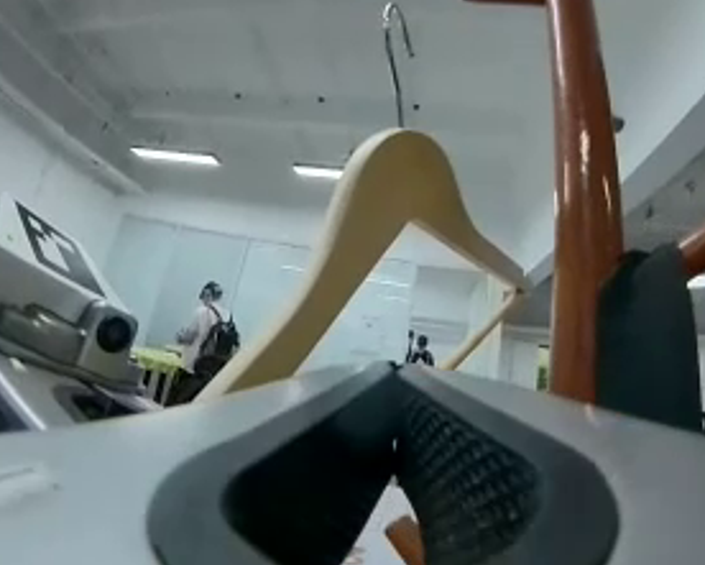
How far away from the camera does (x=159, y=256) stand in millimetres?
5101

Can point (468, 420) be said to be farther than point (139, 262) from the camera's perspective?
No

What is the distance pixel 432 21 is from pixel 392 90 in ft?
3.160

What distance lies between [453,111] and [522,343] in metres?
3.797

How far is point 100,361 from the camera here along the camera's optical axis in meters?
0.179

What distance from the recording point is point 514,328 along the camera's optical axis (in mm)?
5728

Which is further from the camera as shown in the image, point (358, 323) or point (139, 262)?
point (139, 262)

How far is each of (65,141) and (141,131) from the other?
1055 millimetres

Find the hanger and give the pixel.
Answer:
(392, 182)

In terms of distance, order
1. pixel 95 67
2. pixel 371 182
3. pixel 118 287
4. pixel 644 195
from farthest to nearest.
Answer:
pixel 118 287 > pixel 95 67 > pixel 644 195 > pixel 371 182

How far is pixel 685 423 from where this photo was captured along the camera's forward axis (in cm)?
12.4

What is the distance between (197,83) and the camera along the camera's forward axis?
3914mm

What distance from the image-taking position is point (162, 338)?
4825 mm

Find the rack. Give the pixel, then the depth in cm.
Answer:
[573, 121], 16.2 cm

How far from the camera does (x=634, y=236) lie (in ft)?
13.123

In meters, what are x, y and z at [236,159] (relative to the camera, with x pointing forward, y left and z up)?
(5.131, 1.659, 1.647)

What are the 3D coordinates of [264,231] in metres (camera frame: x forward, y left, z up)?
(4.963, 1.147, 0.632)

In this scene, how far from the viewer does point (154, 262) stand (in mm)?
5093

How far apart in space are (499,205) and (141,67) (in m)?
4.588
